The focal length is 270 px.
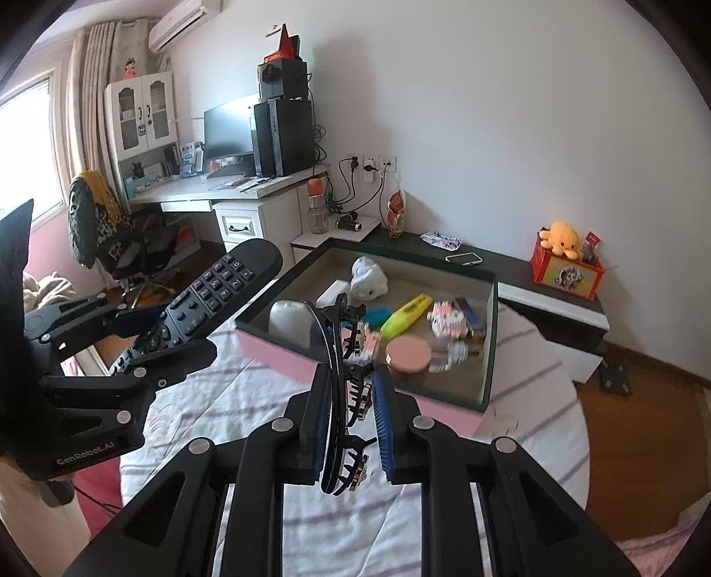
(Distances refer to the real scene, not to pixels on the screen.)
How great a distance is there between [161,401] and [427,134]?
1283mm

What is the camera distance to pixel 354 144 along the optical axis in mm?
1184

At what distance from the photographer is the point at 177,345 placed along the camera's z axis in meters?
0.128

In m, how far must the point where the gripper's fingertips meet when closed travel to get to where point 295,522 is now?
0.156

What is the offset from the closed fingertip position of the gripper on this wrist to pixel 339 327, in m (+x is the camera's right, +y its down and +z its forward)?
(-0.006, -0.026, -0.005)

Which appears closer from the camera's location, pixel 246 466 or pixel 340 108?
pixel 246 466

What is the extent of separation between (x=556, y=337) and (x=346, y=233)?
1.038 m

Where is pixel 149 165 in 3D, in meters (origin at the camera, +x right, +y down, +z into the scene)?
(-1.644, -1.135, 1.581)

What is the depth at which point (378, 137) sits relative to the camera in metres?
1.117

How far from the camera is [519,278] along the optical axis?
0.994 m

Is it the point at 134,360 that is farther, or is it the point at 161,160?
the point at 161,160

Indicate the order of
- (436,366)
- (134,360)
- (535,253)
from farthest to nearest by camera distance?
(535,253) → (436,366) → (134,360)

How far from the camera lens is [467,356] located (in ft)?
0.948

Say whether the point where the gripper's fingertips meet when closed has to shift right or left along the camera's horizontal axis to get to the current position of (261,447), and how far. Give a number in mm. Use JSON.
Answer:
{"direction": "left", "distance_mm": 24}

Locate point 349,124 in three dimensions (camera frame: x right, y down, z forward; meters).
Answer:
(-0.001, -0.872, 1.126)

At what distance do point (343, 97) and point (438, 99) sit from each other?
1.495ft

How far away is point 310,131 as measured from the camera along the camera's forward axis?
1137mm

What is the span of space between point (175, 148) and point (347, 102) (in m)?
1.577

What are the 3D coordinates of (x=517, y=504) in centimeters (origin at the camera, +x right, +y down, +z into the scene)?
(3.7, 4.5, 4.0)

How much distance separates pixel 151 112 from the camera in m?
1.297

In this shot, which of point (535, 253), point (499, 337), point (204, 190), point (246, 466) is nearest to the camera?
point (246, 466)

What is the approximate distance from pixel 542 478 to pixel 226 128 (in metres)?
1.764

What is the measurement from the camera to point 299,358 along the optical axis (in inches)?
10.44

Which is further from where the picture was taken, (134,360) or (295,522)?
(295,522)

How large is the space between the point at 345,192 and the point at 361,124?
0.377 meters

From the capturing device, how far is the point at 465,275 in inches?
14.92

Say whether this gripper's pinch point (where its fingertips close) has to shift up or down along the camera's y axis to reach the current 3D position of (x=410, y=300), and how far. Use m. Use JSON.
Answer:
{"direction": "up", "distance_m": 0.041}
